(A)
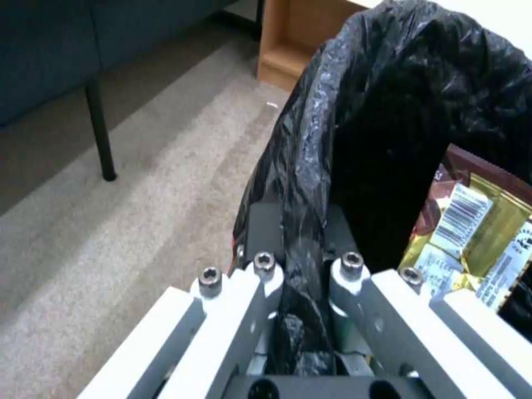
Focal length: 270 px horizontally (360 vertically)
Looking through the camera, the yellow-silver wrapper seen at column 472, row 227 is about 18.9 cm away.
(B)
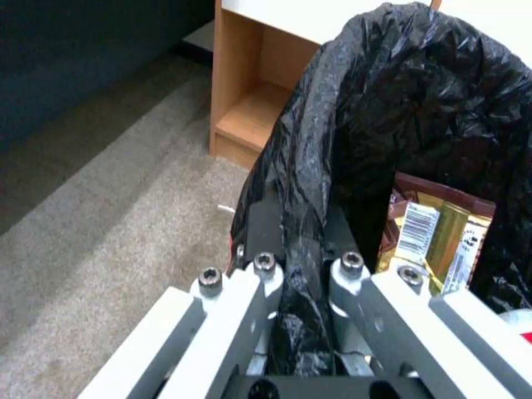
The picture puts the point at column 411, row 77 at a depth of 16.2 cm.
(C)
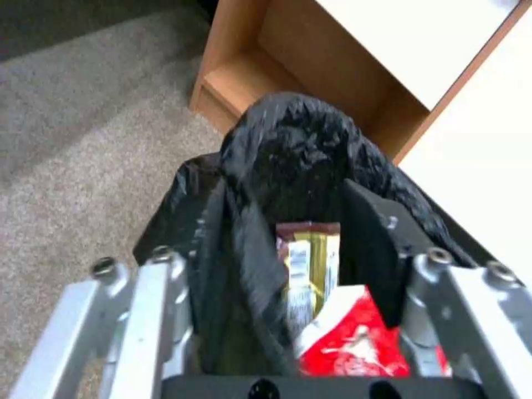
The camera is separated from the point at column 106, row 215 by 37.7 cm.
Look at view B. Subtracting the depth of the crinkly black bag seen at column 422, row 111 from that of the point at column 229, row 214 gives 40.8 cm.
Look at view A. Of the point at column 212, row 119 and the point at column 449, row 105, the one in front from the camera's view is the point at column 449, row 105.
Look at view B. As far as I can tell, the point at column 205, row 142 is 73.2 cm from the camera.
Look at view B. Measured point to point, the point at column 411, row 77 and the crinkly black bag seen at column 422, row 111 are 2.4 cm apart.
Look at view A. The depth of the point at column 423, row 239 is 19.9 cm.
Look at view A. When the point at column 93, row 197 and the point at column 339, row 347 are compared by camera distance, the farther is the point at column 93, row 197.
